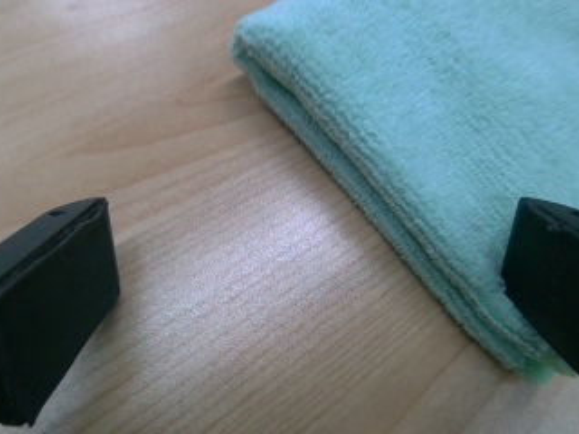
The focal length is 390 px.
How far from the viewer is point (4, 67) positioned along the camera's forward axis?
119mm

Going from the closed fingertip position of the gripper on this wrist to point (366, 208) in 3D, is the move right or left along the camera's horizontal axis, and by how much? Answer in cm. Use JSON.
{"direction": "right", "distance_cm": 1.8}

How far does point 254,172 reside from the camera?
0.113 m

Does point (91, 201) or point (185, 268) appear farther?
point (185, 268)

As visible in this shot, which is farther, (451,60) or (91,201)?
(451,60)

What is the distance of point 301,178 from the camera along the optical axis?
11.4 cm

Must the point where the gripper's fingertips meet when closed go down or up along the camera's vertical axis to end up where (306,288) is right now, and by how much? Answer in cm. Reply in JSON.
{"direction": "down", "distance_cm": 2.3}

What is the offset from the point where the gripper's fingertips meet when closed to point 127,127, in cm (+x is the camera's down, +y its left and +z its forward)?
(-2.2, 5.1, 0.7)

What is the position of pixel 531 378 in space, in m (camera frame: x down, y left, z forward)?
(0.040, -0.059, 0.096)

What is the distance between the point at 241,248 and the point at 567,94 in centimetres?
9.8

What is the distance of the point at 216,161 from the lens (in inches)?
4.45

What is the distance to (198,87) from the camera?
12.3 cm

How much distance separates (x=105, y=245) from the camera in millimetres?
78

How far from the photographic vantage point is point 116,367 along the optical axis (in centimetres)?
8.9

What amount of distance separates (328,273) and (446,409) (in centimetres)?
4.2

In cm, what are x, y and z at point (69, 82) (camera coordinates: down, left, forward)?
(-4.1, 6.8, 11.9)

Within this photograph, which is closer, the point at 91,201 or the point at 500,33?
the point at 91,201

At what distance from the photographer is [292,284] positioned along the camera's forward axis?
0.331 feet

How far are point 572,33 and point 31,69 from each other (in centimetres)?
16.5

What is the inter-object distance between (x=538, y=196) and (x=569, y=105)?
1.22 inches

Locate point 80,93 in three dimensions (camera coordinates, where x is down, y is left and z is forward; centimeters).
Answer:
(-3.8, 6.4, 11.8)

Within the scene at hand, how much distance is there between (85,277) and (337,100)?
73 millimetres

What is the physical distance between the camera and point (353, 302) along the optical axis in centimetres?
10.0

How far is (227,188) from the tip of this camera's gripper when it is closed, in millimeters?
21

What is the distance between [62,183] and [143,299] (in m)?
0.040
